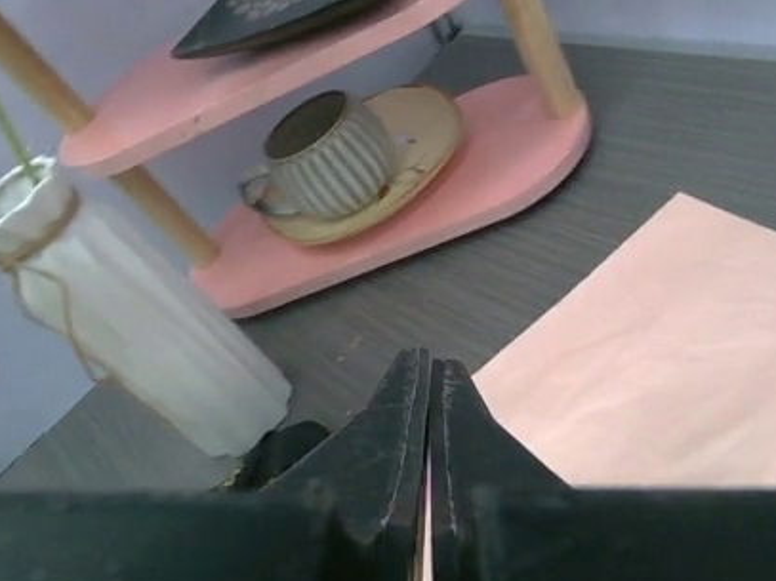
How much left-right adjustment before the fingers are lined up with the white vase at pixel [88, 279], in centimetres? Leave out the unit. Positive means right.

-20.5

After a 15 centimeters push forward along its pointing axis, is the end effector still shy of the white vase at pixel [88, 279]? Reply YES or NO.

YES

